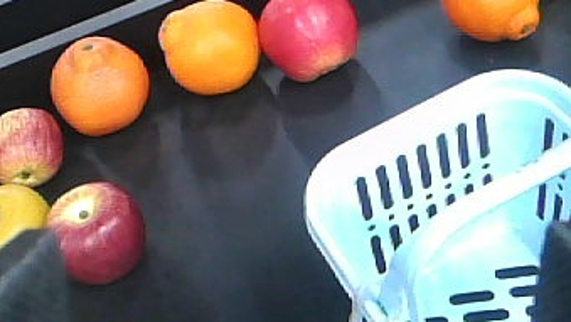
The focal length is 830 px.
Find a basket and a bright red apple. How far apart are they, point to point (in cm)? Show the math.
Basket: at (450, 275), depth: about 63.4 cm
Bright red apple: at (309, 24), depth: about 75.8 cm
Gap across the image: about 22.5 cm
Depth gap = 75.8 - 63.4 = 12.4 cm
Straight-line distance = sqrt(gap across the image^2 + depth gap^2) = sqrt(22.5^2 + 12.4^2) = 25.7 cm
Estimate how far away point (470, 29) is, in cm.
77.9
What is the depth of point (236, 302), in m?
0.652
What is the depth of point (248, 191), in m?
0.730
